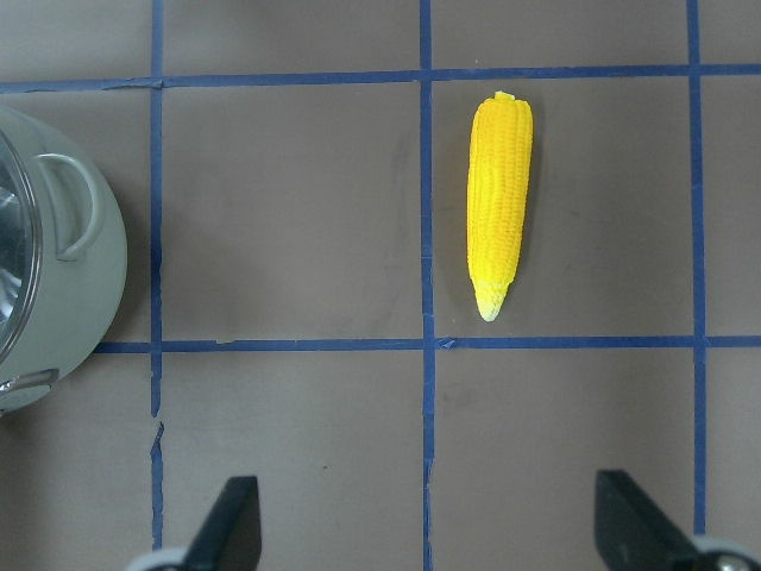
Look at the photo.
Switching this landscape shot to portrait by rotating it 90 degrees to the left, is the corn above or below the lid?
=> Above.
To stack the corn on top of the lid, which way across the picture must the corn be moved, left or right?
=> Left.
